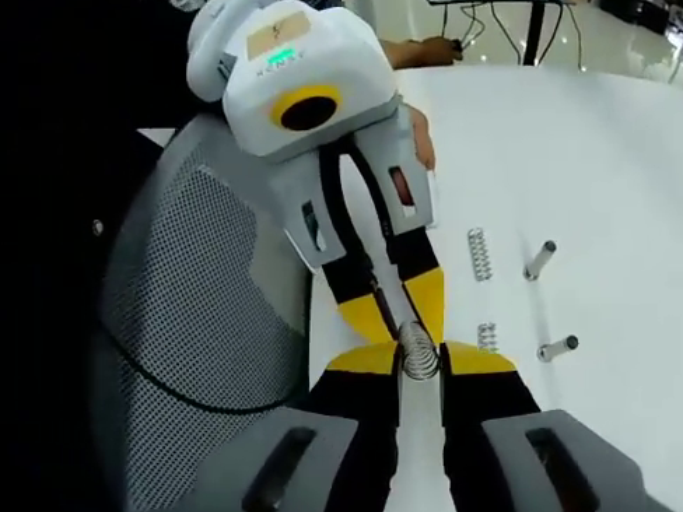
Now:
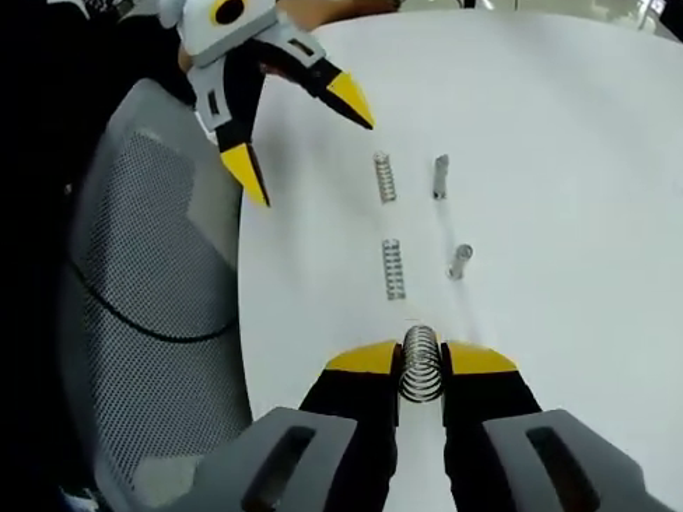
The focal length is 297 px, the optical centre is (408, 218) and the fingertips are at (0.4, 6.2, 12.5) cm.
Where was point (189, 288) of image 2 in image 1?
[245, 355]
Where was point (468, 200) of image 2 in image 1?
[558, 281]
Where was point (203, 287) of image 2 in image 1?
[261, 354]
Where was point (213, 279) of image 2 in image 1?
[274, 345]
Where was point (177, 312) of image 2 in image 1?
[230, 381]
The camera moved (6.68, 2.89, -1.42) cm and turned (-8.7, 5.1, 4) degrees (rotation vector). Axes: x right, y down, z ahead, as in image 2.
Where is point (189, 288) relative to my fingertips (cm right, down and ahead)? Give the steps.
Same point in image 1: (245, 355)
Lens distortion: too large to triangulate
Depth ≈ 22.5 cm
Right of the camera ≈ -21.3 cm
Down from the camera ≈ 6.9 cm
From the fingertips = (right, down, depth) − fingertips = (-21.3, 6.9, 22.5) − (0.4, 6.2, 12.5) = (-21.7, 0.7, 10.0) cm
If I closed now, would that point be between the fingertips? no
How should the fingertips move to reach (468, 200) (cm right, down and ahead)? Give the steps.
Same point in image 1: (558, 281)
Lens distortion: too large to triangulate
Depth ≈ 29.5 cm
Right of the camera = (x − centre x) × depth ÷ focal length = (468 − 408) × 29.5 ÷ 297 = 6.0 cm
Down from the camera = (y − centre y) × depth ÷ focal length = (200 − 218) × 29.5 ÷ 297 = -1.8 cm
From the fingertips = (right, down, depth) − fingertips = (6.0, -1.8, 29.5) − (0.4, 6.2, 12.5) = (5.6, -8.0, 17.0) cm
If I closed now, would that point be between the fingertips? no
